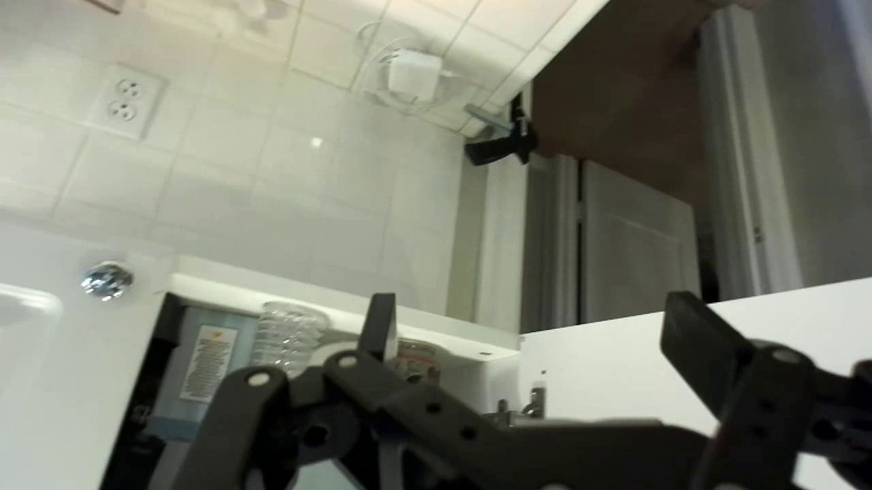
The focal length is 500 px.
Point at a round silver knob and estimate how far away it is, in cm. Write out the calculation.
Position in the image: (107, 281)
Endpoints: (99, 296), (117, 263)
Span in the image = √((117 − 99)² + (296 − 263)²) = 38 px
Real span ≈ 2.9 cm
Depth = focal length × real span ÷ span in the image = 500 × 2.9 ÷ 38 = 38.2 cm
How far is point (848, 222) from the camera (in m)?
1.24
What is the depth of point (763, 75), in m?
1.59
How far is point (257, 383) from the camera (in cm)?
10.5
